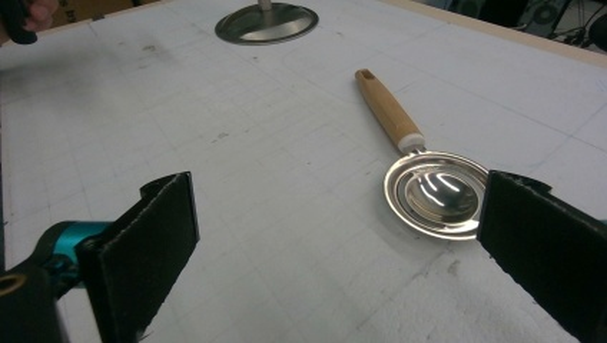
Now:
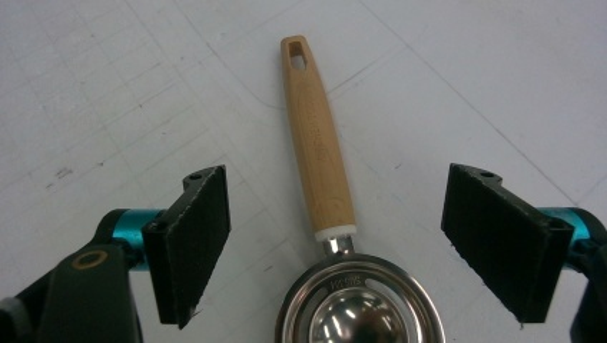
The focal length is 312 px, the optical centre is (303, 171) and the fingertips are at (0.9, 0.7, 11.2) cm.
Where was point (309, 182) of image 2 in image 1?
[389, 120]
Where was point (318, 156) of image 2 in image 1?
[393, 108]
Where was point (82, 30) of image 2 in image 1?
[230, 78]
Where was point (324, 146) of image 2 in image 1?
[395, 103]
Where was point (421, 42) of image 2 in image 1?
[440, 73]
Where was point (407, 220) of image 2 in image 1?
[457, 147]
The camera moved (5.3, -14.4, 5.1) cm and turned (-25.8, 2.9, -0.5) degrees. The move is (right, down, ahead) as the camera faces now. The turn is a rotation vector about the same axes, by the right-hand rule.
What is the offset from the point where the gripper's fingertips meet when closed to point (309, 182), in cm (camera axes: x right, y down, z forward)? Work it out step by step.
In image 1: (389, 120)
Lens distortion: small
Without the rotation = (389, 120) rotated by (25.8, -2.9, 0.5) degrees = (389, -45)
Parallax in y = -45 − 182 = -227 px
Pixels from centre = -45 − 171 = -216 px
Depth = (focal length × move down − pixels from centre × move ahead) / parallax = (312 × (-14.4) − (-216) × 5.1) / (-227) = (-4492.8 − (-1101.6)) / (-227) = -3391.2 / (-227) = 14.9 cm
Right of the camera = (x − centre x) × depth / focal length = (309 − 303) × 14.9 / 312 = 0.3 cm
Down from the camera = (y − centre y) × depth / focal length = (182 − 171) × 14.9 / 312 = 0.5 cm
Offset = (right, down, depth) − fingertips = (0.3, 0.5, 14.9) − (0.9, 0.7, 11.2) = (-0.6, -0.2, 3.7) cm
Would closing now pinch that exact spot? no
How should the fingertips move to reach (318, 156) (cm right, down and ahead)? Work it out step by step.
In image 1: (393, 108)
Lens distortion: small
Without the rotation = (393, 108) rotated by (25.8, -2.9, 0.5) degrees = (396, -62)
Parallax in y = -62 − 156 = -218 px
Pixels from centre = -62 − 171 = -233 px
Depth = (focal length × move down − pixels from centre × move ahead) / parallax = (312 × (-14.4) − (-233) × 5.1) / (-218) = (-4492.8 − (-1188.3)) / (-218) = -3304.5 / (-218) = 15.2 cm
Right of the camera = (x − centre x) × depth / focal length = (318 − 303) × 15.2 / 312 = 0.7 cm
Down from the camera = (y − centre y) × depth / focal length = (156 − 171) × 15.2 / 312 = -0.7 cm
Offset = (right, down, depth) − fingertips = (0.7, -0.7, 15.2) − (0.9, 0.7, 11.2) = (-0.2, -1.4, 4.0) cm
Would closing now pinch that exact spot? no
